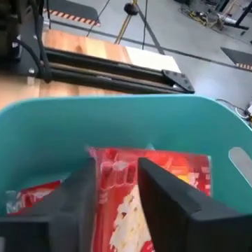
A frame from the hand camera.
- the red popcorn bag near (126, 211) above/below tool axis (wrist cam): Down: 3.0 centimetres.
- hand lateral shift for the red popcorn bag near (126, 211): Right: 0.5 centimetres.
